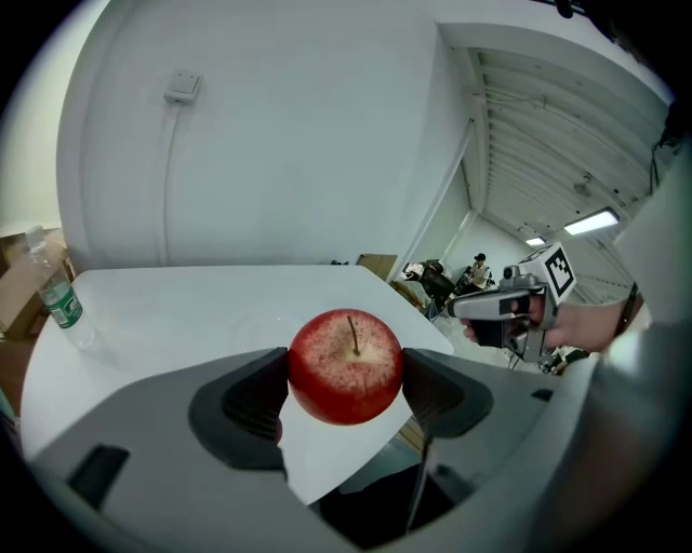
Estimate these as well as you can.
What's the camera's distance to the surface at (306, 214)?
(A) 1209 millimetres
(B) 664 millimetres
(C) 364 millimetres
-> B
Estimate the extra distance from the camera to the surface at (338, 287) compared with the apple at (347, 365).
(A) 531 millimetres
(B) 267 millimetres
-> A
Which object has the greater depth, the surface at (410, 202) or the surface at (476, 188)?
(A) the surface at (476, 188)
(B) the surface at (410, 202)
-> A
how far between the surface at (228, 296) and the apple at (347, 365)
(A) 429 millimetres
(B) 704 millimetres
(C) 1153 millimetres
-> A
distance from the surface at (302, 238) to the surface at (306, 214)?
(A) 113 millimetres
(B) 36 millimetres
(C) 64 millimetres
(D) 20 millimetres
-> A
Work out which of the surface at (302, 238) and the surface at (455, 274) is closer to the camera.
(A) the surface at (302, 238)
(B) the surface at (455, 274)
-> A
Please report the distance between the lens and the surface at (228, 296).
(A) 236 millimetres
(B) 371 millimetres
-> B
